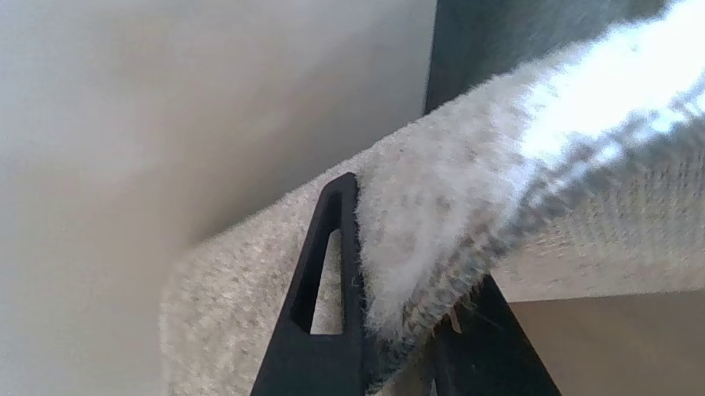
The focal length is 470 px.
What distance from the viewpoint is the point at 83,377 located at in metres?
0.247

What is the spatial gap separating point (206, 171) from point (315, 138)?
0.055 m

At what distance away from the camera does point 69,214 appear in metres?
0.186

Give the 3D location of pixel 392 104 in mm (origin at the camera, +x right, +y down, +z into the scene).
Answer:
(20, -49, 244)

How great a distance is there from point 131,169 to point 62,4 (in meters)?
0.066

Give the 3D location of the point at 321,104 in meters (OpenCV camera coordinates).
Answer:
(-0.015, -0.043, 0.219)

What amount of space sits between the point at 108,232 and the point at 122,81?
0.070m

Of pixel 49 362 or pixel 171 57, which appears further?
pixel 49 362

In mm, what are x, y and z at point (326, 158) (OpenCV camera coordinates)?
(-14, -20, 242)

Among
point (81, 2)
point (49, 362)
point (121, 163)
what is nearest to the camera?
point (81, 2)

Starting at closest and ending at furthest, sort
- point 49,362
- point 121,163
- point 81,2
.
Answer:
point 81,2
point 121,163
point 49,362

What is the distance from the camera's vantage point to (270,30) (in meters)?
0.184

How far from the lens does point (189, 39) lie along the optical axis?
0.170m

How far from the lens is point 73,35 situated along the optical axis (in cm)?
15.0

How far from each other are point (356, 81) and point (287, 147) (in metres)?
0.045

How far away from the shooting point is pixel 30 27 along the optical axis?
14.2 cm

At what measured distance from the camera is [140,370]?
26.7 cm

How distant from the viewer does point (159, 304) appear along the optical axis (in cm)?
24.2

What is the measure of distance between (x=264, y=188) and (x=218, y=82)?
0.063m

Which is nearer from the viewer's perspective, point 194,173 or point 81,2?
point 81,2

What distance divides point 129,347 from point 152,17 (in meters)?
0.179

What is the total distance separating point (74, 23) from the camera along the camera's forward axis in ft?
0.485

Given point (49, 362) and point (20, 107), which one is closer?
point (20, 107)
